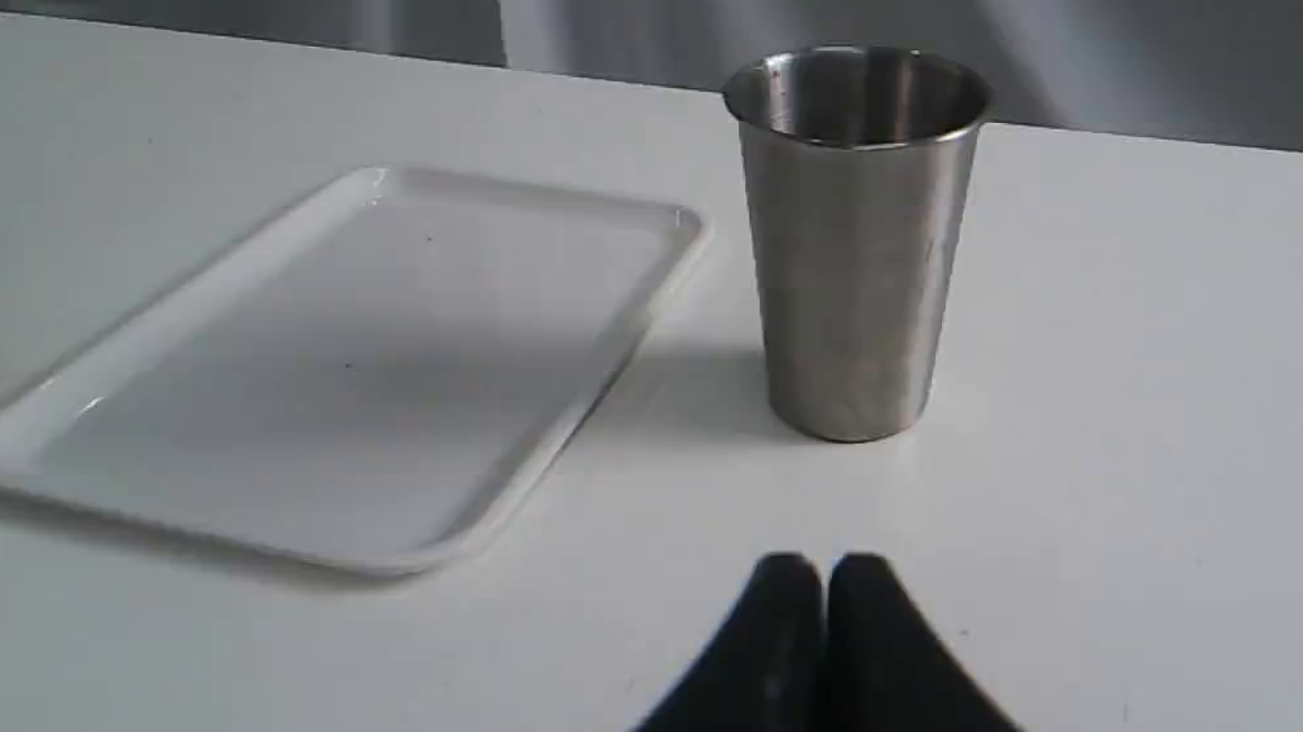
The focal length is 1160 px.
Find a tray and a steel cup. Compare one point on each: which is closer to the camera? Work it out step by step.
Tray: pixel (333, 358), depth ≈ 45.7 cm
Steel cup: pixel (852, 237), depth ≈ 37.0 cm
Compare the depths: 37.0 < 45.7
Closer: steel cup
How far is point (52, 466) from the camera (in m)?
0.40
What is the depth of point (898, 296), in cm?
38.7
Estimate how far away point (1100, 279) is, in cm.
53.3
